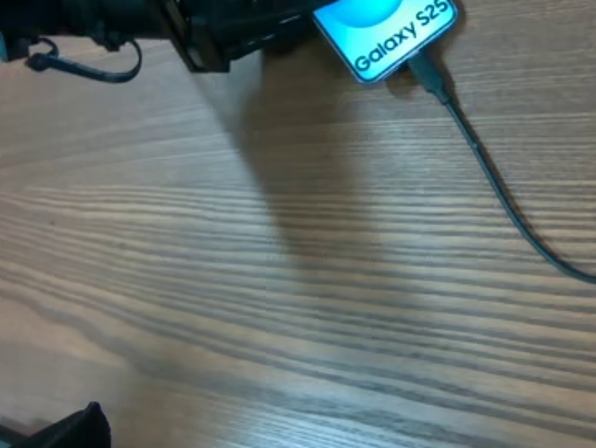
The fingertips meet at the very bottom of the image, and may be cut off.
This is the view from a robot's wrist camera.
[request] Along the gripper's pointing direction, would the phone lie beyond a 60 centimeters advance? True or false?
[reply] False
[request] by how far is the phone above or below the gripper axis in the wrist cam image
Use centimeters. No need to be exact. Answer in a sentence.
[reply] Jog 6 centimeters up.
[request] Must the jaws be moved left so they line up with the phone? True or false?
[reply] False
